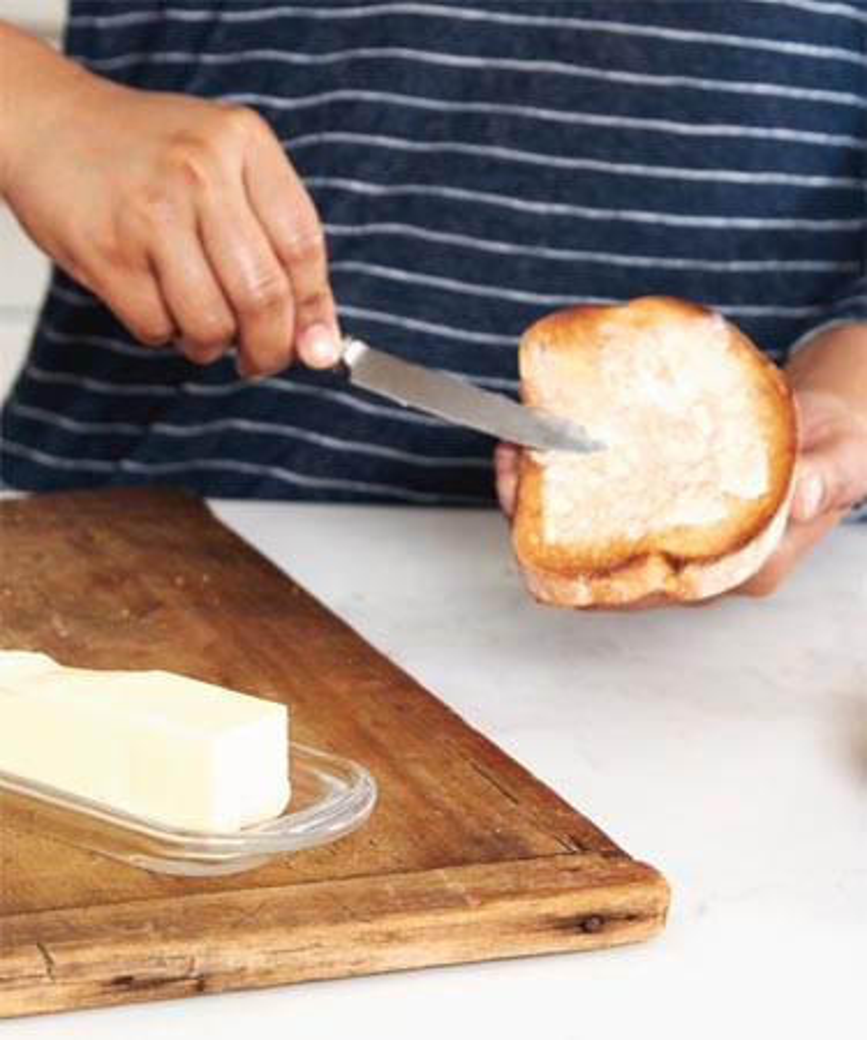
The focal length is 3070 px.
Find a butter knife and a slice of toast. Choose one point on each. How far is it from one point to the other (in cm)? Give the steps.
Butter knife: pixel (458, 400), depth ≈ 113.0 cm
Slice of toast: pixel (653, 458), depth ≈ 113.5 cm
Gap in the image plane ≈ 7.5 cm
Depth gap = 113.5 − 113.0 = 0.5 cm
Straight-line distance = √(gap in the image plane² + depth gap²) = √(7.5² + 0.5²) = 7.5 cm
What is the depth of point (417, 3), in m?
1.321
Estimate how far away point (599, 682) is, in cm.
111.4
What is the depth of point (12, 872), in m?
0.911
